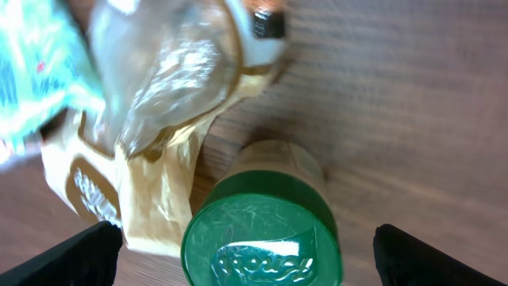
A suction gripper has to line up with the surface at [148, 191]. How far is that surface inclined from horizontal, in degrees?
74 degrees
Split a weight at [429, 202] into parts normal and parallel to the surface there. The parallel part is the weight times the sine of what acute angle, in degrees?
0 degrees
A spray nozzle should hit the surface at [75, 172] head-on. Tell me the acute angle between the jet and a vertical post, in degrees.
17 degrees
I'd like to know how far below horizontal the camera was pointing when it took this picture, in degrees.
72 degrees
